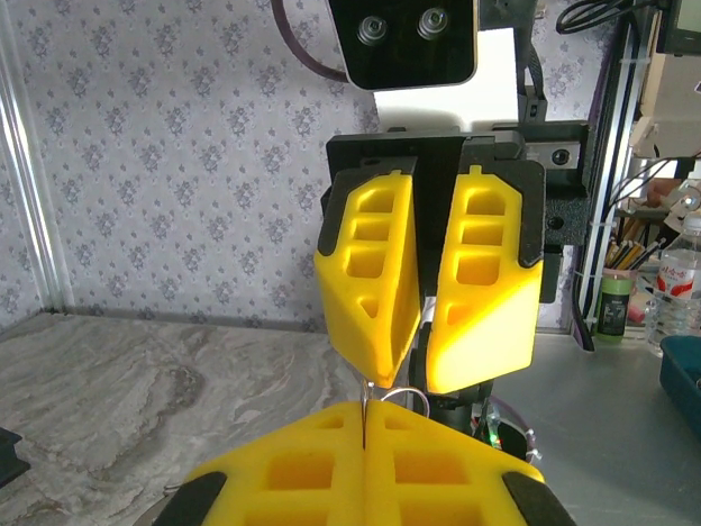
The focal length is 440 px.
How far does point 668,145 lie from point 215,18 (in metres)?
0.731

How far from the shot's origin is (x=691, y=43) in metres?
0.499

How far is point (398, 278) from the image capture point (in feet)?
0.386

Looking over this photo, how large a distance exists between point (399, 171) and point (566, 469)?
481 mm

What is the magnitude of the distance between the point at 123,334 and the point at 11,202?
0.335 meters

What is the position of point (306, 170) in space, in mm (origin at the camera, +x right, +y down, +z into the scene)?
(-77, -162, 772)

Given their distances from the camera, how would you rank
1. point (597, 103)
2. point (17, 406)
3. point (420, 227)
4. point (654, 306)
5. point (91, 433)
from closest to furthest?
point (420, 227) → point (91, 433) → point (17, 406) → point (597, 103) → point (654, 306)

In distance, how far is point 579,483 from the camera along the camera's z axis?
1.523 ft

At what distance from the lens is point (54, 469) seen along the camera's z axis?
0.486 metres

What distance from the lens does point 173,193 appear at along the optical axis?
2.699 feet

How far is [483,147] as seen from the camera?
0.142 meters

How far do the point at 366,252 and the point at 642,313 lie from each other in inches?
32.30

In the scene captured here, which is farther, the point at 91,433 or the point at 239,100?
the point at 239,100

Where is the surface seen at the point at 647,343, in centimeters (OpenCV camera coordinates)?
(49.8, 13.5, 72.5)

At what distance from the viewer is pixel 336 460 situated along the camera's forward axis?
0.068 m

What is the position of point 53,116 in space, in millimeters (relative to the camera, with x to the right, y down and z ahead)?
(-543, -268, 804)

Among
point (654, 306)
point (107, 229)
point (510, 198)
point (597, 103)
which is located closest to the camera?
point (510, 198)

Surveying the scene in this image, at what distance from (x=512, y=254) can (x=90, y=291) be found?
1.000 m

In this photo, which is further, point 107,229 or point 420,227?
point 107,229

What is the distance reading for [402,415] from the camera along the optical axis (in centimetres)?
8.2

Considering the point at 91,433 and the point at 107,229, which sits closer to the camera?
the point at 91,433

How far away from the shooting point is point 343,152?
6.41 inches

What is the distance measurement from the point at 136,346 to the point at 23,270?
330 millimetres
